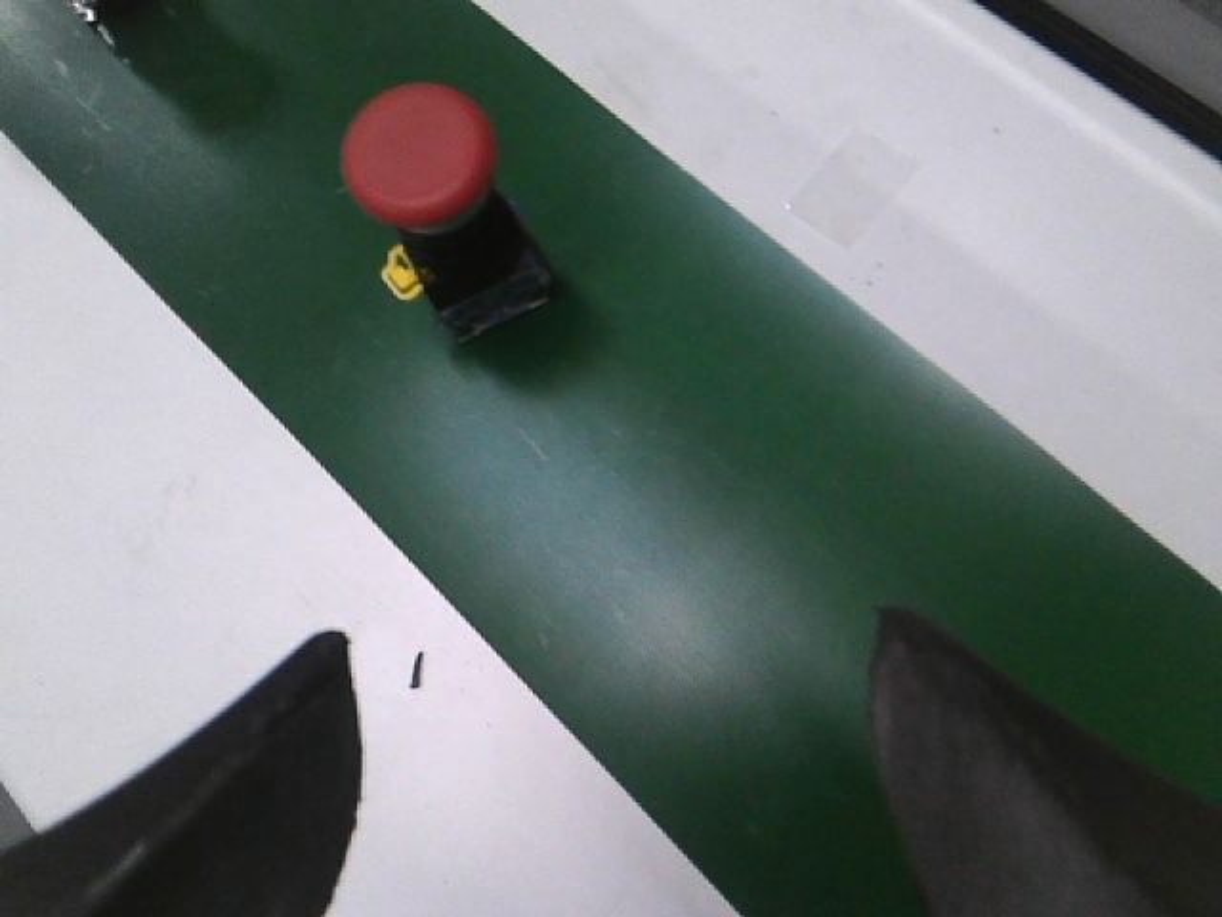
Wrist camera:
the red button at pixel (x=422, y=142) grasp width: 3.4 centimetres
